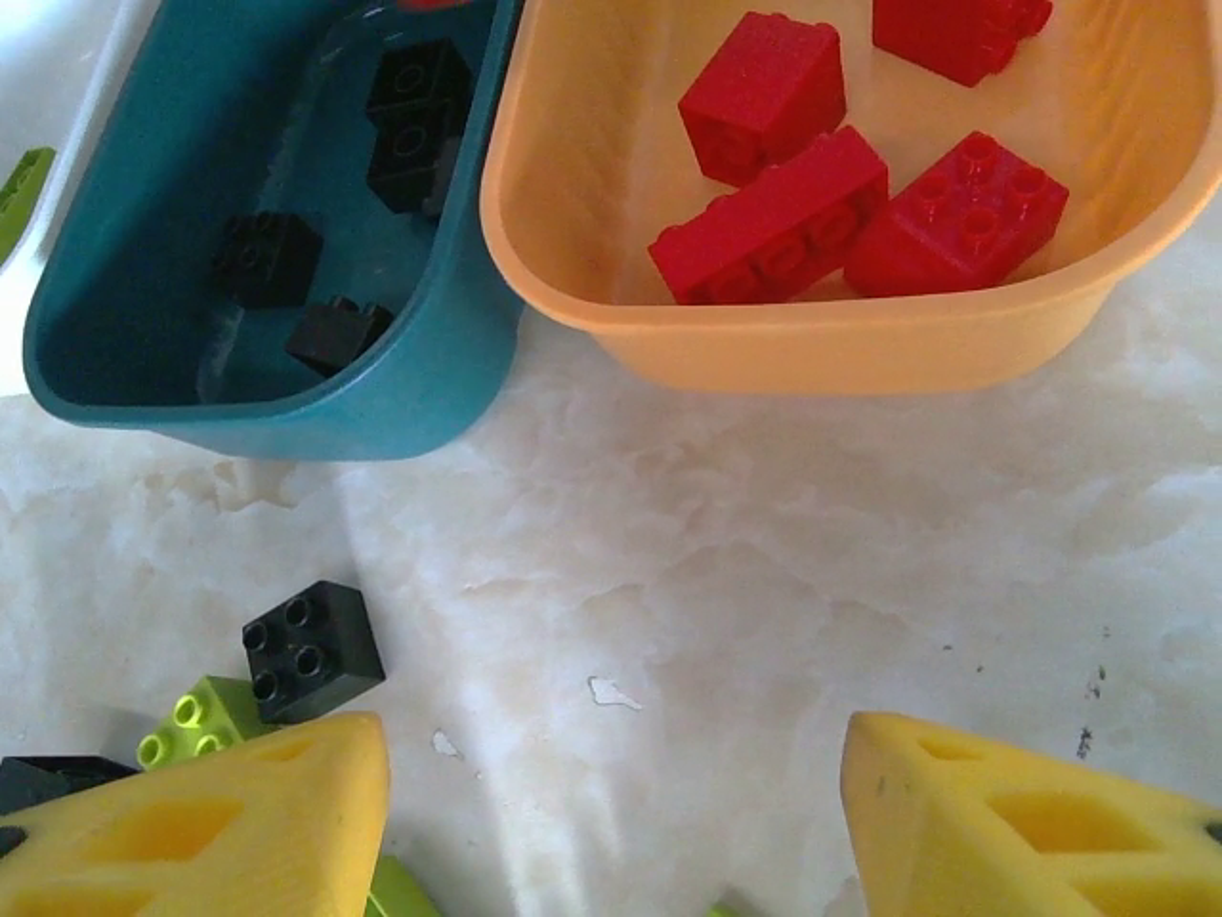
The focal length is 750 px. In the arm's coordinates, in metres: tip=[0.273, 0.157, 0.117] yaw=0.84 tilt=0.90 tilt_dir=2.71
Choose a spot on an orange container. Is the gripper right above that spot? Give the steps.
Orange container: at (1104, 100)
Where the gripper would land: (766, 764)
Error right in the image ≈ 0.109 m
Error up in the image ≈ 0.163 m
Image right, in the arm's axes = (cos(yaw), sin(yaw)) = (cos(0.84), sin(0.84)) = (0.667, 0.745)
Image up, in the arm's axes = (-sin(yaw), cos(yaw)) = (-0.745, 0.667)
Move = error right * image right + error up * image up = 0.109 * (0.667, 0.745) + 0.163 * (-0.745, 0.667) = (-0.049, 0.190) m
New position = tip + move = (0.273, 0.157) + (-0.049, 0.190) = (0.224, 0.347) m
Distance to move = sqrt((-0.049)^2 + 0.190^2) = 0.196 m
Lined up (within 0.02 m)? 0.196 >= 0.02, so no
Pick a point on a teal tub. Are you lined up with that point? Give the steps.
Teal tub: at (239, 109)
Where the gripper would land: (766, 764)
Error right in the image ≈ -0.192 m
Error up in the image ≈ 0.258 m
Image right, in the arm's axes = (cos(yaw), sin(yaw)) = (cos(0.84), sin(0.84)) = (0.667, 0.745)
Image up, in the arm's axes = (-sin(yaw), cos(yaw)) = (-0.745, 0.667)
Move = error right * image right + error up * image up = -0.192 * (0.667, 0.745) + 0.258 * (-0.745, 0.667) = (-0.320, 0.029) m
New position = tip + move = (0.273, 0.157) + (-0.320, 0.029) = (-0.047, 0.186) m
Distance to move = sqrt((-0.320)^2 + 0.029^2) = 0.321 m
Lined up (within 0.02 m)? 0.321 >= 0.02, so no
